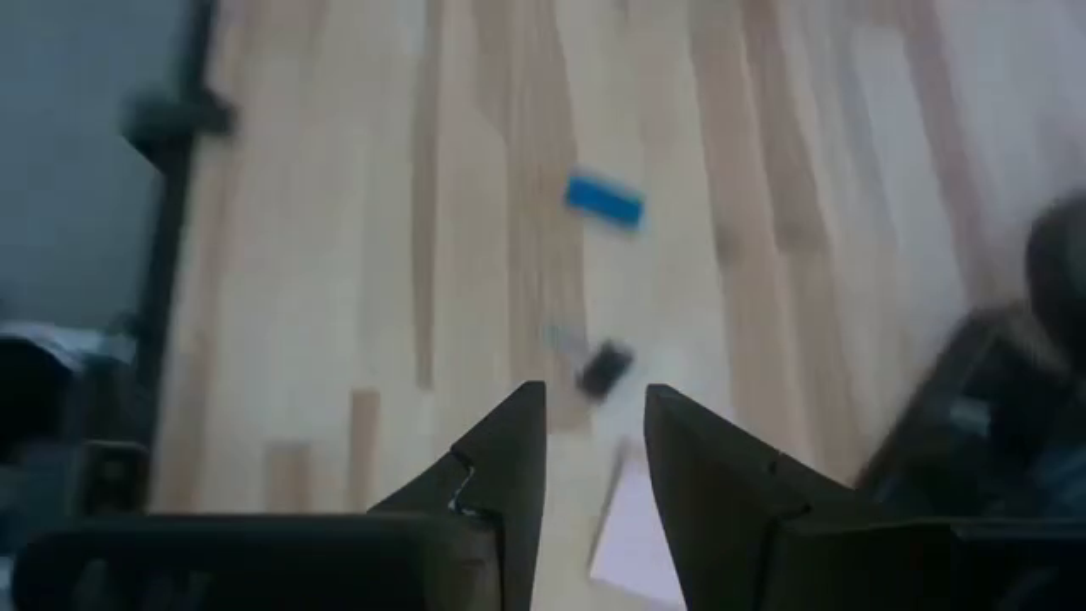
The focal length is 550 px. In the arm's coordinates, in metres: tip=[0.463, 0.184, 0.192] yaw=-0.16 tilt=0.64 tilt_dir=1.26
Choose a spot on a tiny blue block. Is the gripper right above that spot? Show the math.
Tiny blue block: at (594, 196)
Spot straight below the gripper: (521, 444)
Error right in the picture ≈ 0.043 m
Error up in the picture ≈ 0.153 m
Picture right, in the arm's axes = (cos(yaw), sin(yaw)) = (cos(-0.16), sin(-0.16)) = (0.987, -0.159)
Picture up, in the arm's axes = (-sin(yaw), cos(yaw)) = (0.159, 0.987)
Move = error right × picture right + error up × picture up = 0.043 × (0.987, -0.159) + 0.153 × (0.159, 0.987) = (0.067, 0.144) m
Goal = tip + move = (0.463, 0.184) + (0.067, 0.144) = (0.530, 0.328) m
Length of the move = √(0.067² + 0.144²) = 0.159 m
Lined up (within 0.02 m)? 0.159 ≥ 0.02, so no
